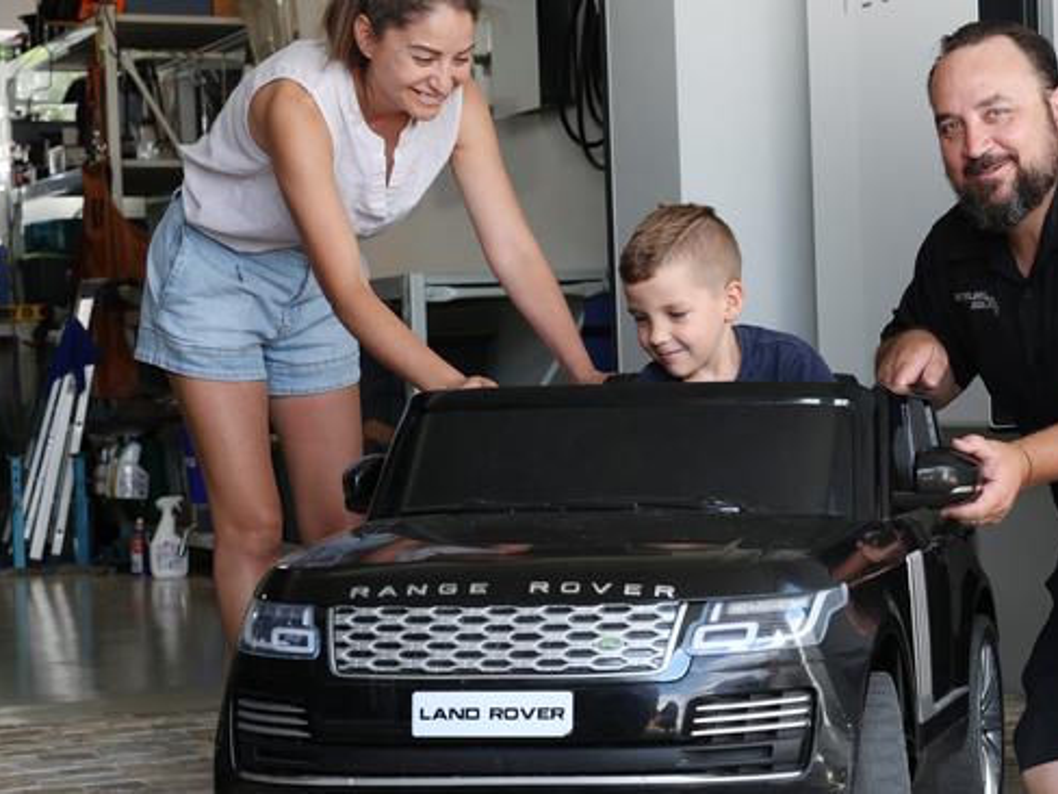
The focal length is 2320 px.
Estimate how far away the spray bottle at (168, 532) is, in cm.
1037.5
